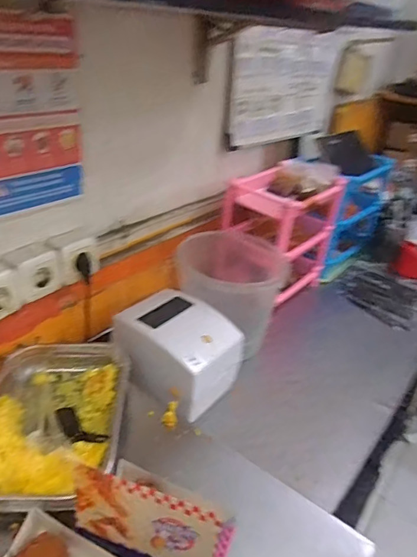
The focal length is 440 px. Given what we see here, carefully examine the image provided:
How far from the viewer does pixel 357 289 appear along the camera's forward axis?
1.371 m

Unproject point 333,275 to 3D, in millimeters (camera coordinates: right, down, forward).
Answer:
(406, -9, 1439)

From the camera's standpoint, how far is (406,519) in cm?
159.4

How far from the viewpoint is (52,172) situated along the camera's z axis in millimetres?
770

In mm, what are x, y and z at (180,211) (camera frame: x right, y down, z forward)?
(-70, -166, 1109)

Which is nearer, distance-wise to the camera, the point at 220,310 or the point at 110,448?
the point at 110,448

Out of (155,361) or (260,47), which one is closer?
(155,361)

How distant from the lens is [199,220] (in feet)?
3.838

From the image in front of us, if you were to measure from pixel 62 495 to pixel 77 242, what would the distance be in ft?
1.388

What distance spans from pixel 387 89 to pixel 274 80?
5.108 ft

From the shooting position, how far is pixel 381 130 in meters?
2.117

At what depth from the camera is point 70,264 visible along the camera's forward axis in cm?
81.1

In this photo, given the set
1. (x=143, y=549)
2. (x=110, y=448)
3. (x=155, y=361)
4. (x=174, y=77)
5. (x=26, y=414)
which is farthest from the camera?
(x=174, y=77)

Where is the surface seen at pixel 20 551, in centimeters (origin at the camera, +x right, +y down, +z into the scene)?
(-22.3, 32.4, 52.6)

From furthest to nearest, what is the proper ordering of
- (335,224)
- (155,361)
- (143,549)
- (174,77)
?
(335,224) → (174,77) → (155,361) → (143,549)

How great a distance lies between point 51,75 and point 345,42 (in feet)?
4.006

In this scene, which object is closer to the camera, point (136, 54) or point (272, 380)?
point (136, 54)

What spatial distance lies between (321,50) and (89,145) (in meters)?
0.916

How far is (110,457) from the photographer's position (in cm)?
63.2

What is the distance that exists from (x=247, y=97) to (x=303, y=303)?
0.587 m

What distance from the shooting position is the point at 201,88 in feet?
3.337

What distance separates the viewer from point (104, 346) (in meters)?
0.814

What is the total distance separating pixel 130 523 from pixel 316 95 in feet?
4.547
